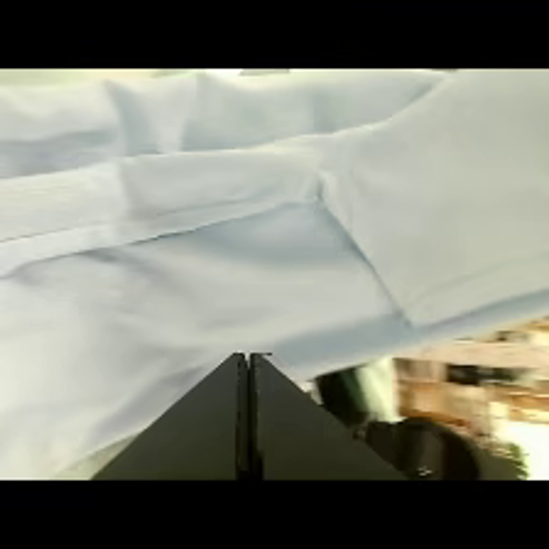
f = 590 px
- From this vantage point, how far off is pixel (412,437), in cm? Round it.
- ~52 cm
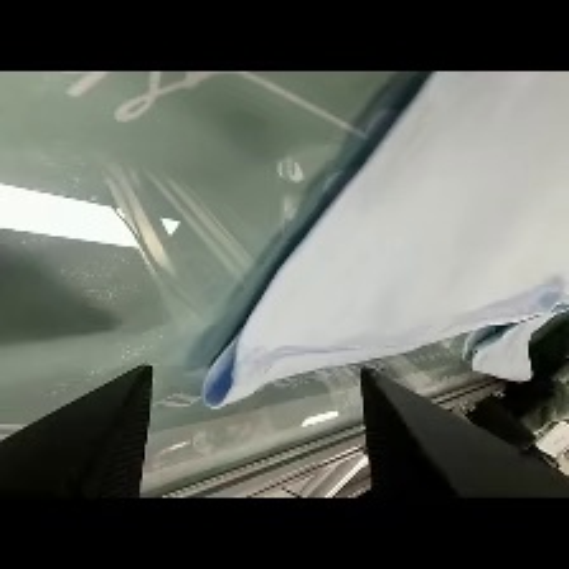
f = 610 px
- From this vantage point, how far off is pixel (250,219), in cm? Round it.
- ~18 cm
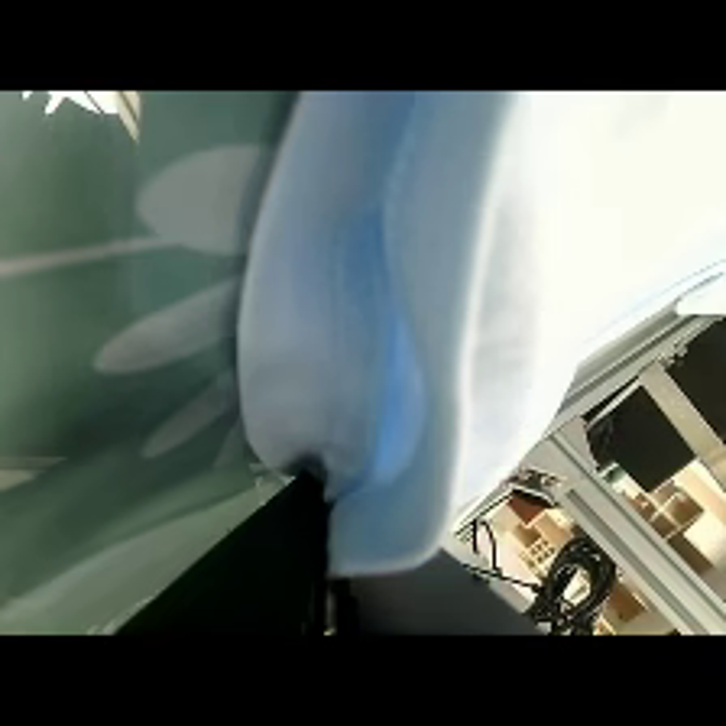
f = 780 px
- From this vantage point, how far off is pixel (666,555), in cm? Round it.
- ~42 cm
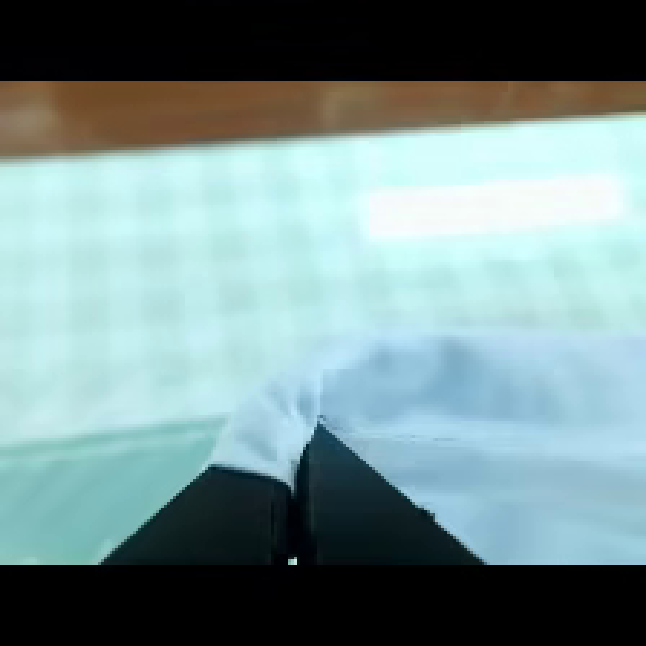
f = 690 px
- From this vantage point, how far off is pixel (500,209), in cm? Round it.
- ~85 cm
